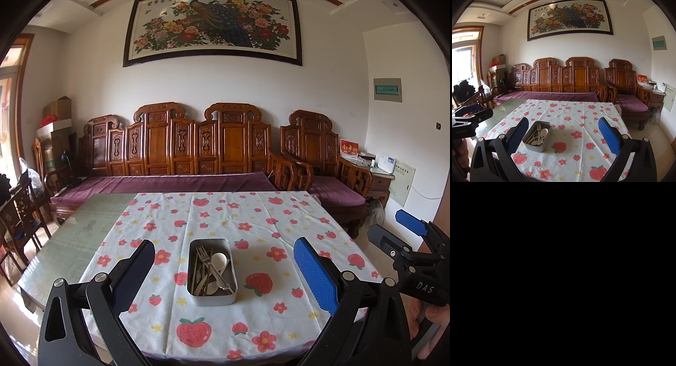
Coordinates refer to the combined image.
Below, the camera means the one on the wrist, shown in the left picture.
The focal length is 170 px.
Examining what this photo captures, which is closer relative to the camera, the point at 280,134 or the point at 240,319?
the point at 240,319

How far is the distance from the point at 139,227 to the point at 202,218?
0.275 m

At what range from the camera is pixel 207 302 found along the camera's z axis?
1.153 feet

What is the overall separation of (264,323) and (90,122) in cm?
217.0

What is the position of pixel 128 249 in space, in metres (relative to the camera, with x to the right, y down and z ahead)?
(-0.345, 0.207, 0.524)

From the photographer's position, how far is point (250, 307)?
360 millimetres

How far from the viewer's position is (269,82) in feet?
4.532

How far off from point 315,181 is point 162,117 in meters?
1.524

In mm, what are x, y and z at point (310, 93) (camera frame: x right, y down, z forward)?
(883, -1008, 1409)

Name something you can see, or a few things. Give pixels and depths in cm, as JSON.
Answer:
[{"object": "metal tin", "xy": [212, 271], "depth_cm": 45.3}, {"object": "strawberry tablecloth", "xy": [253, 225], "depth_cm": 68.5}]

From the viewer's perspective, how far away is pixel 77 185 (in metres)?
1.242

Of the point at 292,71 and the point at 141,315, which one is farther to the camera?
the point at 292,71

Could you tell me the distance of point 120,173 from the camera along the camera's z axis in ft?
4.979

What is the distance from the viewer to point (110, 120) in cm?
139.2

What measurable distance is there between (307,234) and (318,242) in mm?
61

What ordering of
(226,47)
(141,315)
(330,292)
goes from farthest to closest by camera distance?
1. (226,47)
2. (141,315)
3. (330,292)

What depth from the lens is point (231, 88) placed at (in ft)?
4.605

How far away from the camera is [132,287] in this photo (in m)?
0.075
